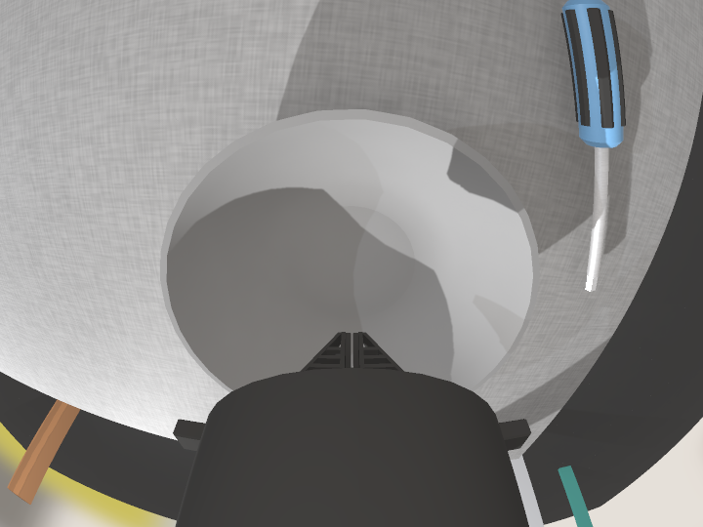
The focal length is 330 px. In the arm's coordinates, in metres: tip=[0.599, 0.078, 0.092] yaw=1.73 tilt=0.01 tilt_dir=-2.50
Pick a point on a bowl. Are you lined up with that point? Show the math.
Bowl: at (349, 251)
Where the gripper would land: (352, 269)
Error right in the picture ≈ -0.003 m
Error up in the picture ≈ 0.010 m
Picture right, in the arm's axes = (cos(yaw), sin(yaw)) = (cos(1.73), sin(1.73)) = (-0.159, 0.987)
Picture up, in the arm's axes = (-sin(yaw), cos(yaw)) = (-0.987, -0.159)
Move = error right × picture right + error up × picture up = -0.003 × (-0.159, 0.987) + 0.010 × (-0.987, -0.159) = (-0.009, -0.005) m
Target = tip + move = (0.599, 0.078) + (-0.009, -0.005) = (0.590, 0.073) m
Distance to move = √((-0.009)² + (-0.005)²) = 0.010 m
Lined up (within 0.02 m)? 0.010 < 0.02, so yes
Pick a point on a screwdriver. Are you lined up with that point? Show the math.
Screwdriver: at (596, 101)
Where the gripper would land: (352, 269)
Error right in the picture ≈ 0.102 m
Error up in the picture ≈ 0.091 m
Picture right, in the arm's axes = (cos(yaw), sin(yaw)) = (cos(1.73), sin(1.73)) = (-0.159, 0.987)
Picture up, in the arm's axes = (-sin(yaw), cos(yaw)) = (-0.987, -0.159)
Move = error right × picture right + error up × picture up = 0.102 × (-0.159, 0.987) + 0.091 × (-0.987, -0.159) = (-0.106, 0.086) m
Target = tip + move = (0.599, 0.078) + (-0.106, 0.086) = (0.493, 0.164) m
Distance to move = √((-0.106)² + 0.086²) = 0.136 m
Lined up (within 0.02 m)? 0.136 ≥ 0.02, so no
